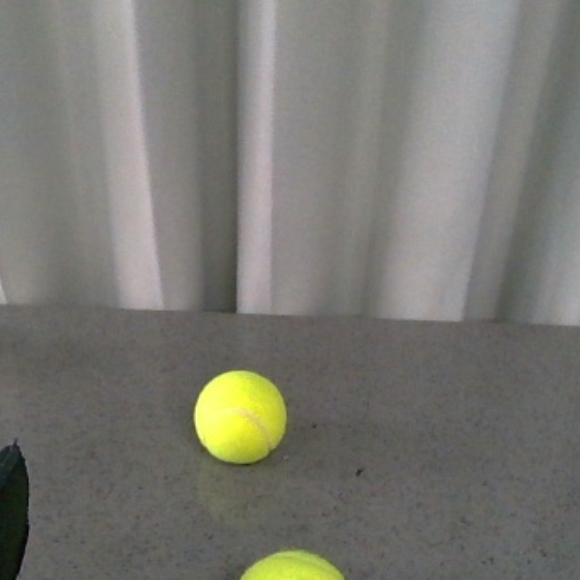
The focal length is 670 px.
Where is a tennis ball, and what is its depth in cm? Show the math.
Pixel: (241, 417)
Edges: (193, 417), (287, 417)
Apparent size = 287 − 193 = 94 px
True size ≈ 6.9 cm
Distance from the camera = focal length × true size / apparent size = 670 × 6.9 / 94 = 49.2 cm
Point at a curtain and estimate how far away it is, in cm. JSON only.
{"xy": [378, 110], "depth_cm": 61.8}
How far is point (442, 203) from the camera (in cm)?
62.9
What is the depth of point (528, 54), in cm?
57.7
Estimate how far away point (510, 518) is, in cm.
46.0
